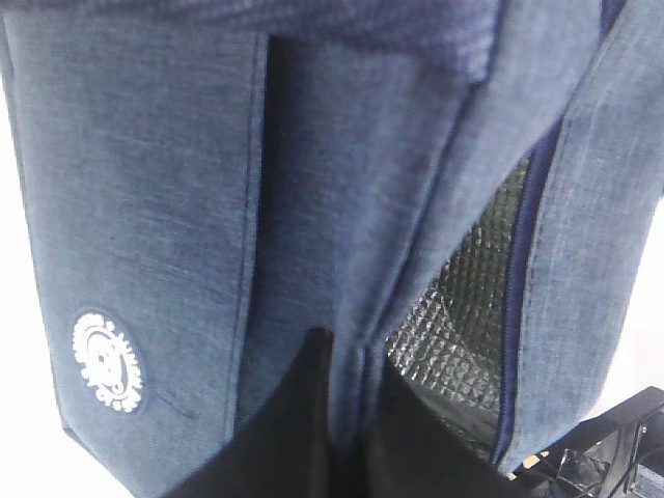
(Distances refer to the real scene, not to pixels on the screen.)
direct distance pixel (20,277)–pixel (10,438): 88 millimeters.
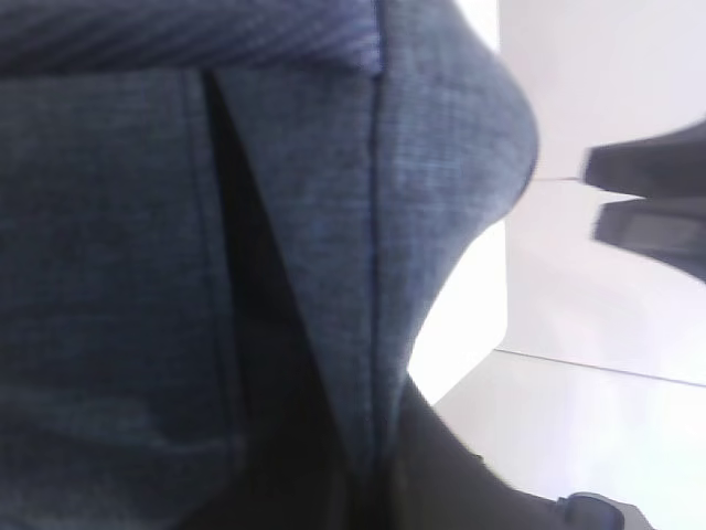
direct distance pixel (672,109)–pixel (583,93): 96 millimeters.
